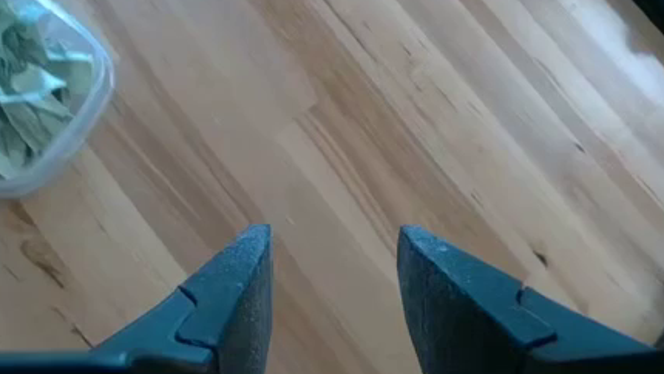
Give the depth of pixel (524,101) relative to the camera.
About 36.0 cm.
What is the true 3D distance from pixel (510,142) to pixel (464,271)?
About 28.5 cm.
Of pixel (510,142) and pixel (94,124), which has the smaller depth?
Pixel (94,124).
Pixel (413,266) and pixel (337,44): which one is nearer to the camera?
Pixel (413,266).
